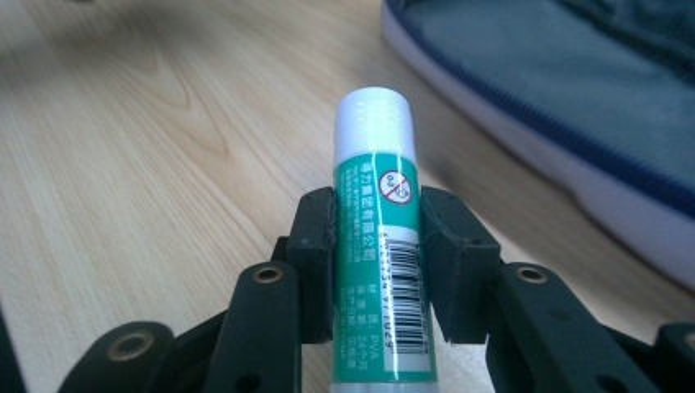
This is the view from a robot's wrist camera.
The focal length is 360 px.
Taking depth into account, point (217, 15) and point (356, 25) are 8.9 cm apart.
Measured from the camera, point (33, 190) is 15.8 cm away.
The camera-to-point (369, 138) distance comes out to 10.1 cm.
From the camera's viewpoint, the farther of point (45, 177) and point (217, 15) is point (217, 15).
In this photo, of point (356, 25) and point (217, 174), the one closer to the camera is point (217, 174).
